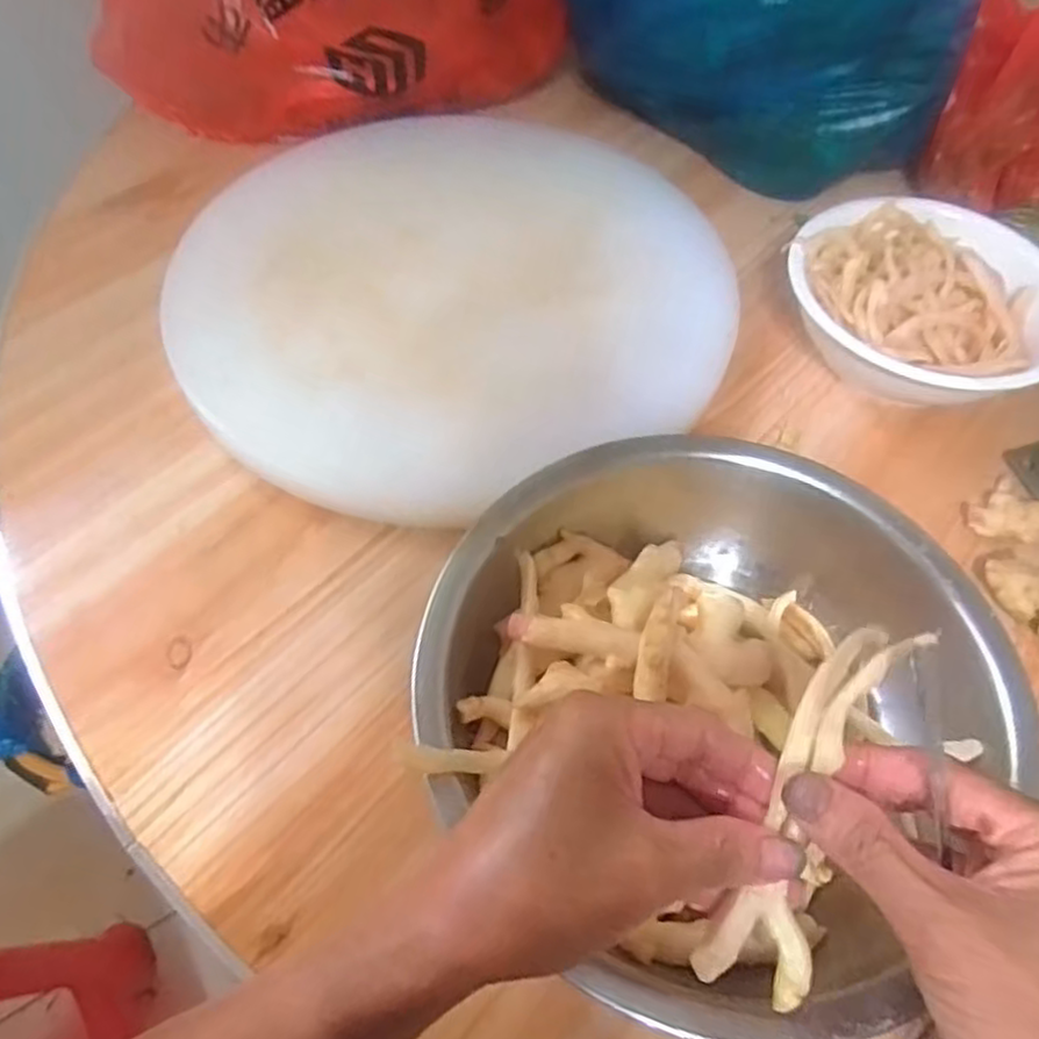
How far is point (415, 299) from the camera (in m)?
0.57
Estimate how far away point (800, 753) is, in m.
0.26
